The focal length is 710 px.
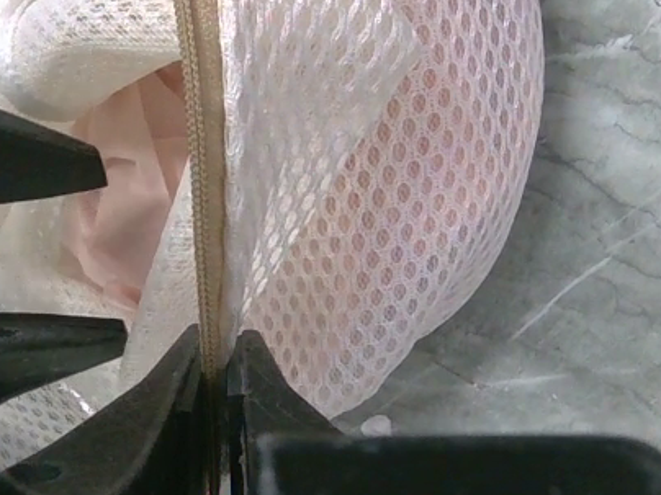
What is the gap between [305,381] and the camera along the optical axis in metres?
0.15

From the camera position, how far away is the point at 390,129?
0.14 metres

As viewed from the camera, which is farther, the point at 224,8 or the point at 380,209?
the point at 380,209

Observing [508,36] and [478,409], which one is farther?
[478,409]

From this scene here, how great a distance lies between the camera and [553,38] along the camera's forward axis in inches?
6.96

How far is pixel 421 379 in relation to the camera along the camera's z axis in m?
0.20

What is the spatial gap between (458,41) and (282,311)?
0.06m

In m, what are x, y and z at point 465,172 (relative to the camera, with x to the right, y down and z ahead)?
(0.027, -0.016, 0.152)

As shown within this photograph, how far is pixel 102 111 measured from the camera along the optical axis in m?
0.18

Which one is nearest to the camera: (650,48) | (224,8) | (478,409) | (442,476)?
(442,476)

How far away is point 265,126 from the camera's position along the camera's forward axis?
11.3 centimetres

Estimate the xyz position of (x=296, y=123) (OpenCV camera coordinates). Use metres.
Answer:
(-0.006, -0.021, 0.118)

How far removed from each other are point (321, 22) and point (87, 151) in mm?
73

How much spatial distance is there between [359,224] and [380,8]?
1.69 inches

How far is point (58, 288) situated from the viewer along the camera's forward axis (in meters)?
0.21

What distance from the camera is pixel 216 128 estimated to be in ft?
0.34

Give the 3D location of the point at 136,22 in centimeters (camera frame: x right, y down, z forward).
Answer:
(-4.0, -4.7, 14.4)

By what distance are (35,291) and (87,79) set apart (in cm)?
8.1

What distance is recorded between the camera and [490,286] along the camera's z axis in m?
0.19

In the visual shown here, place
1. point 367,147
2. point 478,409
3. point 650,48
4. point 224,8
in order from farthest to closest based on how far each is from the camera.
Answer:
1. point 478,409
2. point 650,48
3. point 367,147
4. point 224,8

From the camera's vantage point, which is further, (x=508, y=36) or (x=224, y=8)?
(x=508, y=36)

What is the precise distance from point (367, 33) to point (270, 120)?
24 millimetres

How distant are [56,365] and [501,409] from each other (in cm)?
11.4
